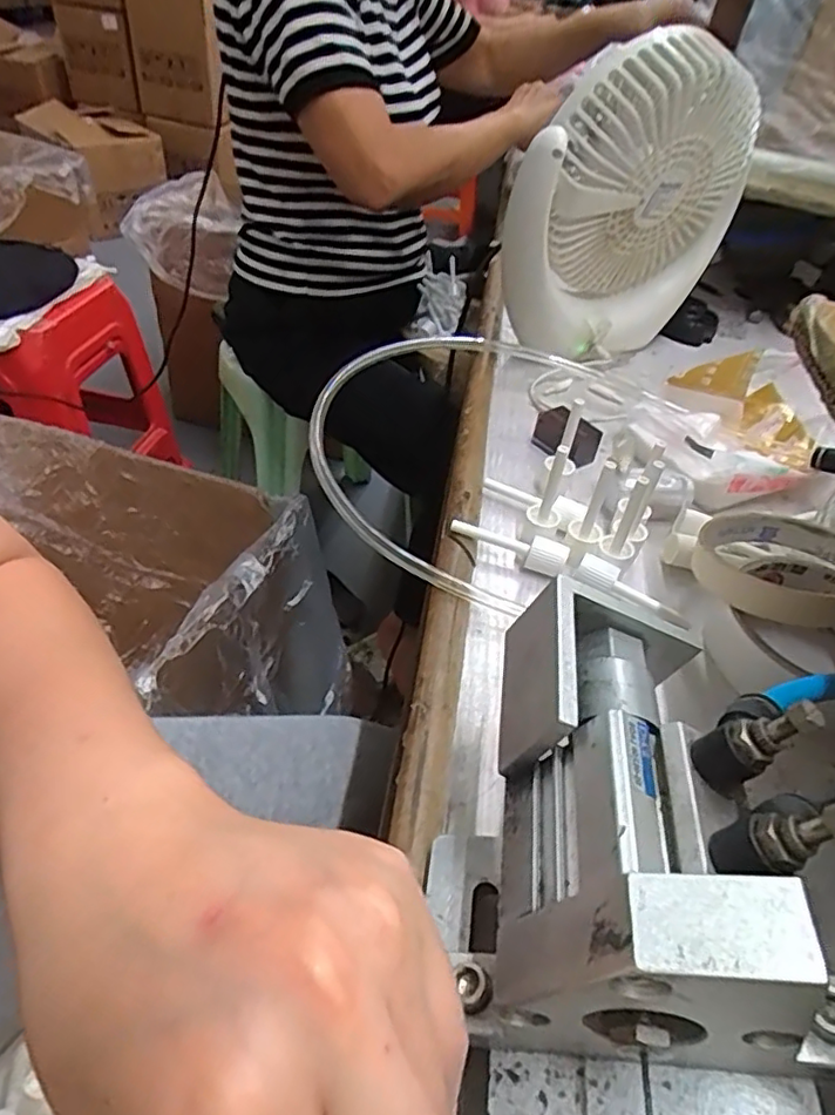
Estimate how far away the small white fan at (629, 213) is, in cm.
50.2
